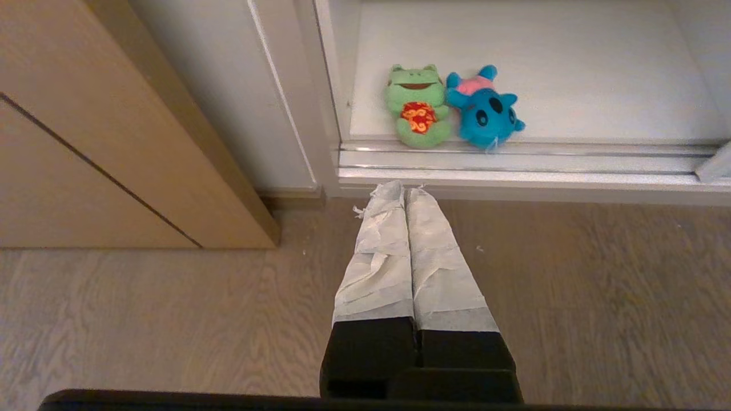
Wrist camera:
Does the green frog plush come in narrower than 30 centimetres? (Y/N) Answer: Y
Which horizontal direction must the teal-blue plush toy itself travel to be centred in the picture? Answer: left
